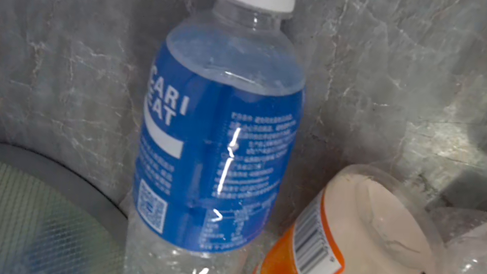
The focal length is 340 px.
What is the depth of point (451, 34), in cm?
14.8
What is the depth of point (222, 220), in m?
0.14
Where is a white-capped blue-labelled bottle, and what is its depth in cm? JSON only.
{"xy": [224, 97], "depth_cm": 11.4}
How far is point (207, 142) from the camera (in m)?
0.12
